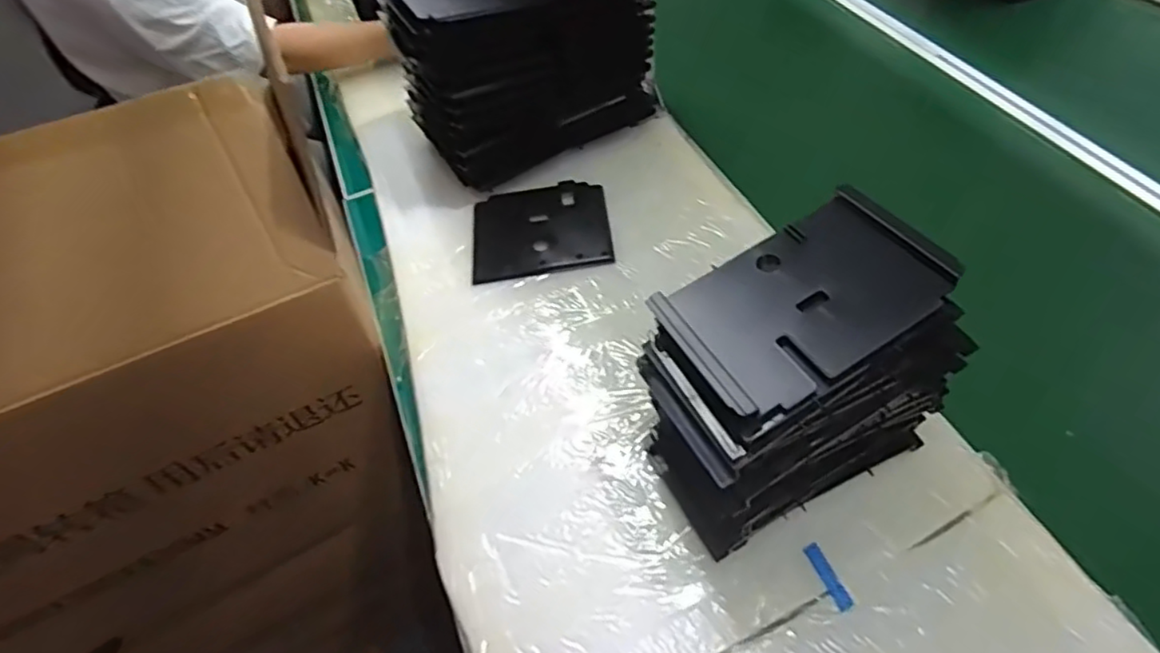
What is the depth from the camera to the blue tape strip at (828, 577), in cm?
48.4
